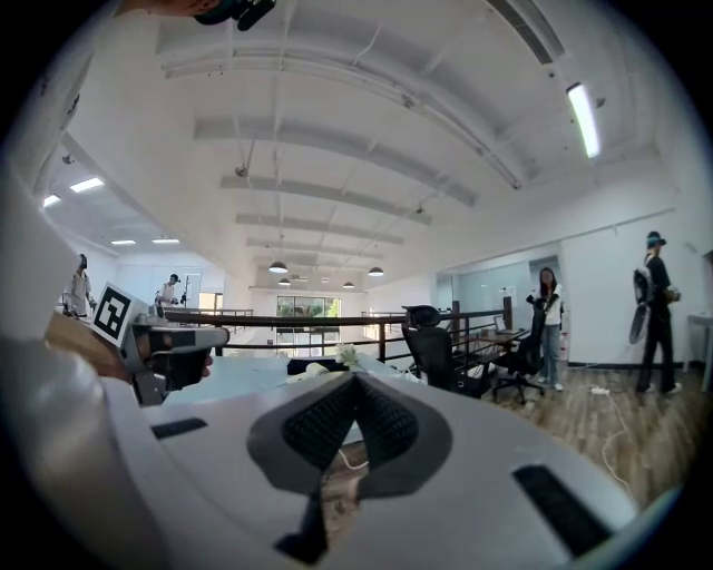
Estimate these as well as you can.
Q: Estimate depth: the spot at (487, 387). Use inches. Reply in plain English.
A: The z-distance from the camera to the spot at (487, 387) is 40.0 inches.
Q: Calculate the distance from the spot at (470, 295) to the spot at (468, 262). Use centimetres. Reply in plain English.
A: The estimated distance from the spot at (468, 262) to the spot at (470, 295) is 191.7 centimetres.
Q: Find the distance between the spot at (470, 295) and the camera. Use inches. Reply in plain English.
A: The depth of the spot at (470, 295) is 197.6 inches.
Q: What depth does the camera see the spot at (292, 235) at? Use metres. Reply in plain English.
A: The estimated depth of the spot at (292, 235) from the camera is 5.188 metres.
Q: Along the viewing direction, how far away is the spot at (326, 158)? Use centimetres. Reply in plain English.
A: The z-distance from the camera to the spot at (326, 158) is 258.5 centimetres.
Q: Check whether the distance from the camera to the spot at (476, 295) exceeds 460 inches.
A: no
